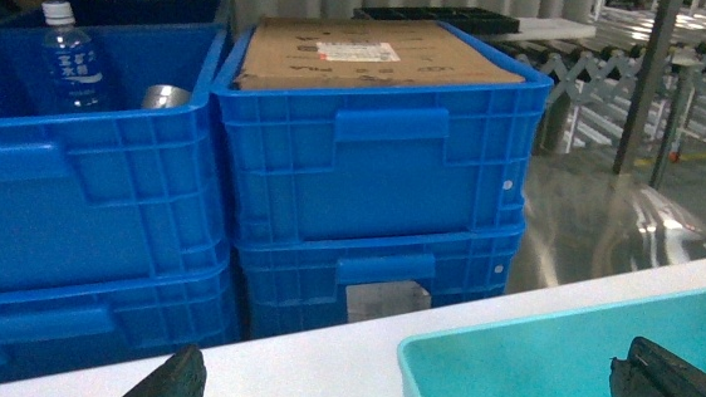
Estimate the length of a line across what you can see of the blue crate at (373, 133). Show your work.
Actual size ≈ 30.0 cm
Opposite edges: (228, 140), (536, 126)
Size in pixels = √((536 - 228)² + (140 - 126)²) = 308 px
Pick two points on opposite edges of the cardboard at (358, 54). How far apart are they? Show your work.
Actual size ≈ 28.7 cm
Opposite edges: (248, 54), (479, 54)
Size in pixels = 479 - 248 = 231 px
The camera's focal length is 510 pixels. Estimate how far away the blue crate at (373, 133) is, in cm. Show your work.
Distance from the camera = focal length × actual size / size in pixels = 510 × 30.0 / 308 = 49.7 cm
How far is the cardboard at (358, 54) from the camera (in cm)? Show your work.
Distance from the camera = focal length × actual size / size in pixels = 510 × 28.7 / 231 = 63.4 cm
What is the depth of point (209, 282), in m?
0.488
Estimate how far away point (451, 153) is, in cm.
50.3
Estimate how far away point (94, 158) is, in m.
0.404
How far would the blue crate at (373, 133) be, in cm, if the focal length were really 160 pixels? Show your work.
Distance from the camera = focal length × actual size / size in pixels = 160 × 30.0 / 308 = 15.6 cm
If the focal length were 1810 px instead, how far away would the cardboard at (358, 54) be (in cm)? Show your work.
Distance from the camera = focal length × actual size / size in pixels = 1810 × 28.7 / 231 = 224.9 cm
